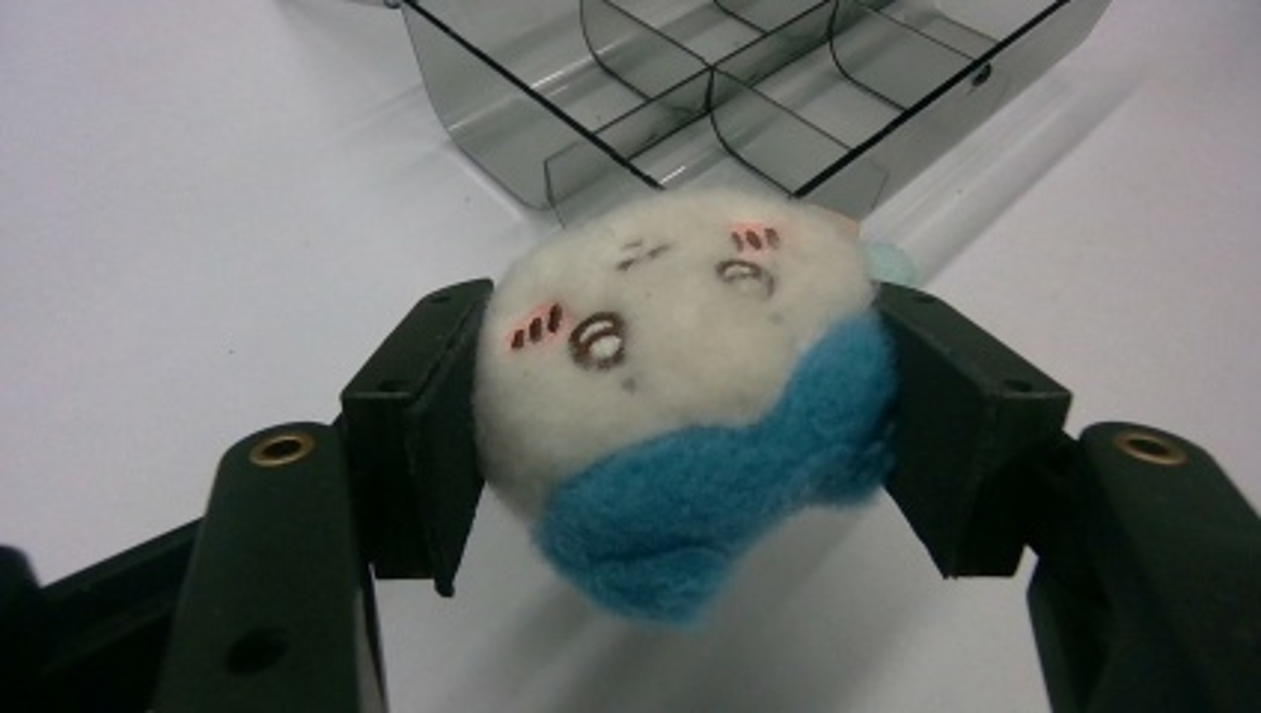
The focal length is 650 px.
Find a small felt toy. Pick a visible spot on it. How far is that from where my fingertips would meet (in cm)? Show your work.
Where the fingertips would meet: at (659, 328), depth ≈ 10.8 cm
Small felt toy: at (685, 390), depth ≈ 7.0 cm
Ahead = object depth - fingertip depth = 7.0 - 10.8 = -3.8 cm
Right of the fingertips ≈ 0.1 cm
Down from the fingertips ≈ 0.8 cm
Total distance = sqrt(ahead^2 + right^2 + down^2) = sqrt((-3.8)^2 + 0.1^2 + 0.8^2) = 3.9 cm
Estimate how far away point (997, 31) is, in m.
0.241
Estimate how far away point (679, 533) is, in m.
0.070
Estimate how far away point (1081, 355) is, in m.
0.163
